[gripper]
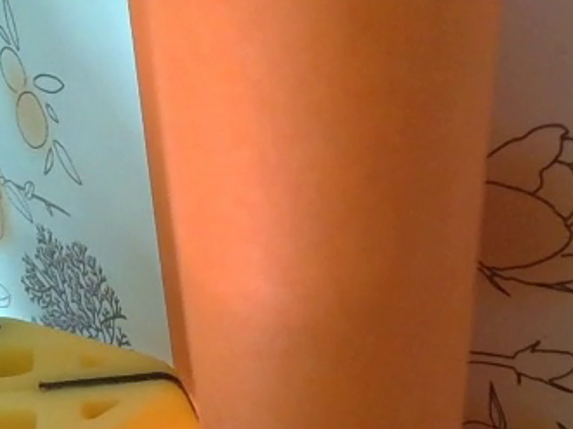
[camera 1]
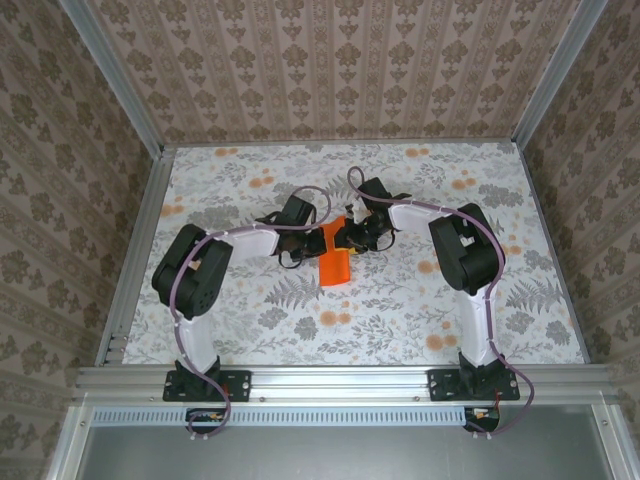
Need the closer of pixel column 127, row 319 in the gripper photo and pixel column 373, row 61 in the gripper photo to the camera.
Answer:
Pixel column 373, row 61 in the gripper photo.
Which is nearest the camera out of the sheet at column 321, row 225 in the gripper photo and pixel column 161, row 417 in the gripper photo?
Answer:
The sheet at column 321, row 225 in the gripper photo.
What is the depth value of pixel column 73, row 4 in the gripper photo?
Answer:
Approx. 117 mm.
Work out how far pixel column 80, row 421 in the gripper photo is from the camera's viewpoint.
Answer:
Approx. 99 mm.
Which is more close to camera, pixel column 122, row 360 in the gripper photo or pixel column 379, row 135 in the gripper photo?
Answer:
Pixel column 379, row 135 in the gripper photo.
